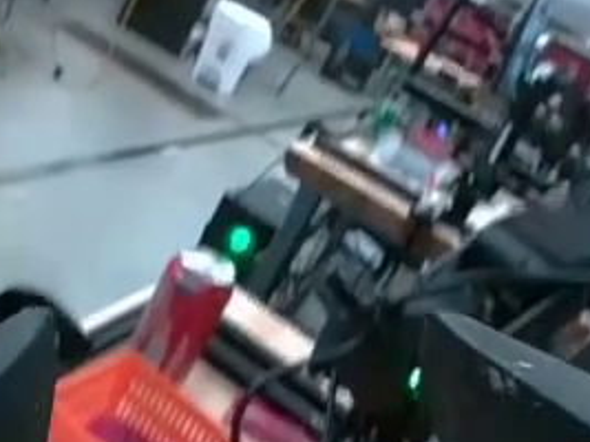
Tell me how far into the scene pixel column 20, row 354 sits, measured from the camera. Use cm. 8.3 centimetres.
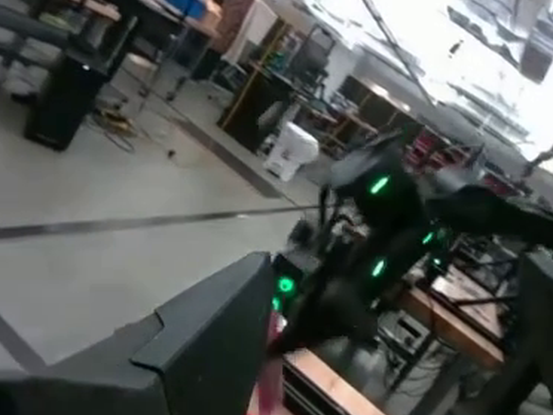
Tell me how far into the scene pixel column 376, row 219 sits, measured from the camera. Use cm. 45.7 centimetres.
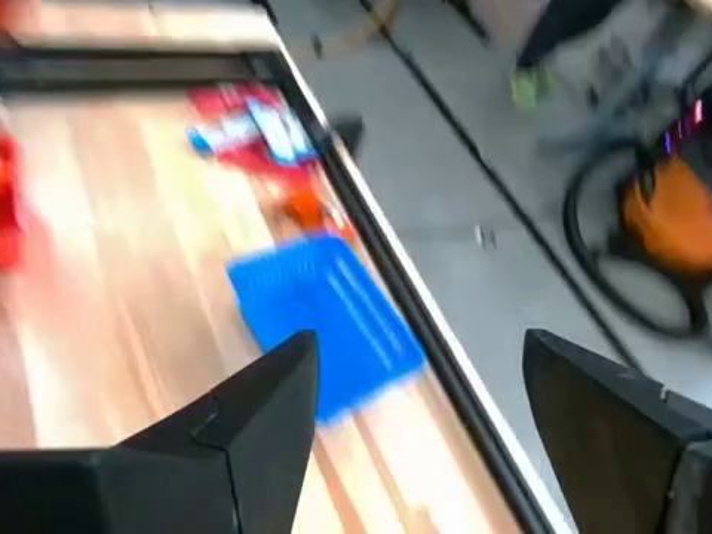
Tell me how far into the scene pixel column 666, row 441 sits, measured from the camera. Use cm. 5.9 centimetres.
